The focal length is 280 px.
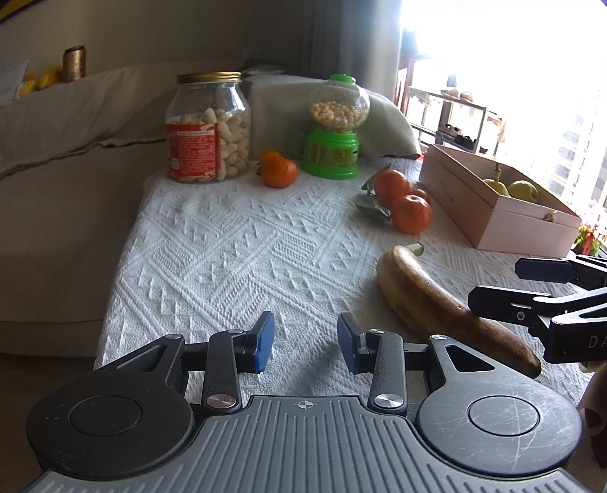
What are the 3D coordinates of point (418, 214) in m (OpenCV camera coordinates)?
(0.112, -0.036, 0.262)

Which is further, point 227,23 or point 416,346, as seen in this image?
point 227,23

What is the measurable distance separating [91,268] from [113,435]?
483 mm

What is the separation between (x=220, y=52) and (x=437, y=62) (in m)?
2.324

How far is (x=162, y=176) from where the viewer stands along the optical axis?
0.343 metres

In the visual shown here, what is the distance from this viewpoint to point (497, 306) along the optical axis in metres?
0.130

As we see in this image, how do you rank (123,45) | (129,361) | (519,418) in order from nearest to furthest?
(519,418), (129,361), (123,45)

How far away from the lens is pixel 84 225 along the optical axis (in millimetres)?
377

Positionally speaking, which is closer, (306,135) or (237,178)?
(237,178)

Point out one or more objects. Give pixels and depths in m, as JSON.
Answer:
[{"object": "green candy dispenser", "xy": [336, 129], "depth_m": 0.360}, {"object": "pink box", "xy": [474, 205], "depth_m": 0.272}, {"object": "peanut jar", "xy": [209, 129], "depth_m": 0.296}, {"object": "brown-spotted banana", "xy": [421, 296], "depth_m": 0.159}]

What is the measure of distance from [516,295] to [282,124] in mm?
369

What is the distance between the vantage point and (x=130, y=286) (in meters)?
0.177

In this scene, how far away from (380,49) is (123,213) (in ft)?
2.036

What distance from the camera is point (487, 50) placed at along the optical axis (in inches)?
62.33

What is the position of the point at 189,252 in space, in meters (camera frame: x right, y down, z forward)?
(-0.092, 0.001, 0.217)

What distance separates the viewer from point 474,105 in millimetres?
1533

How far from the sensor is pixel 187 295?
0.583ft

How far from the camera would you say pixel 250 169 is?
384 mm
